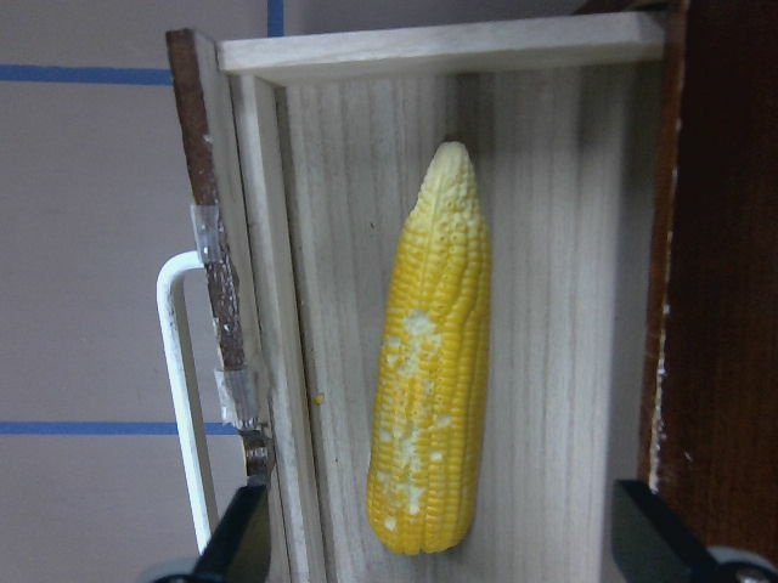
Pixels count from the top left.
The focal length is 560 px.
The separation between the fingertips and the corn measures 8.0 centimeters.
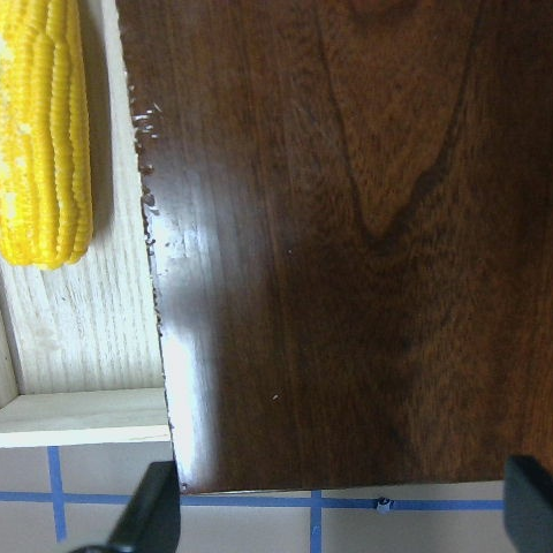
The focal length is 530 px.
The separation between the fingertips and the corn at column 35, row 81 measures 23.4 centimeters.
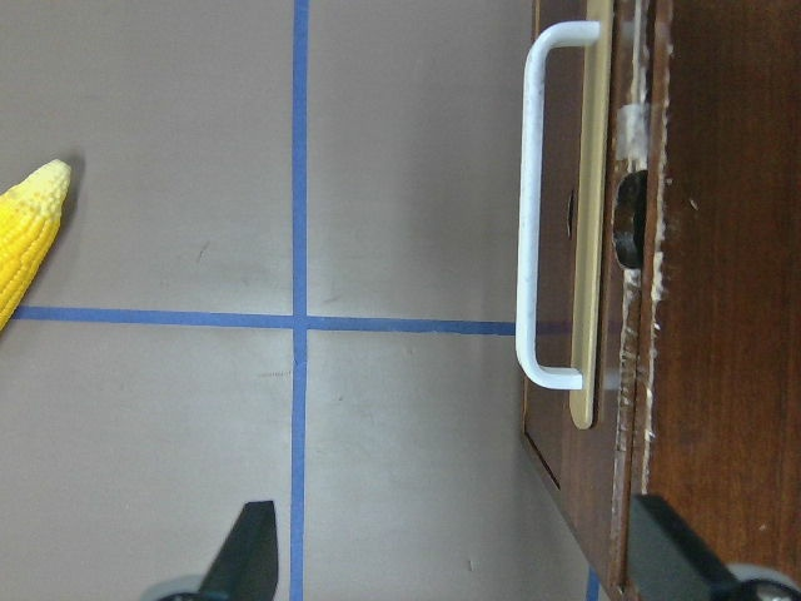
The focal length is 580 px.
The separation between the fingertips and the corn measures 36.5 centimeters.
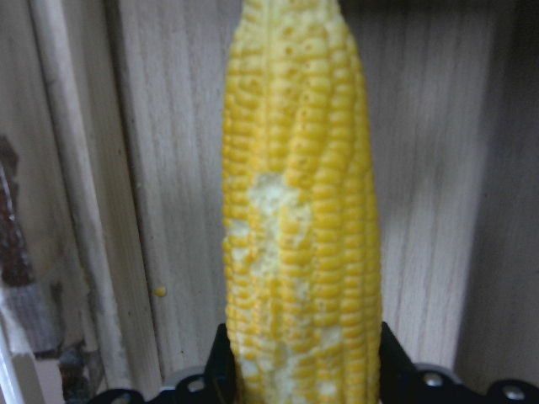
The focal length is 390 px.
The separation between the fingertips and the corn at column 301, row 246 measures 7.2 centimeters.
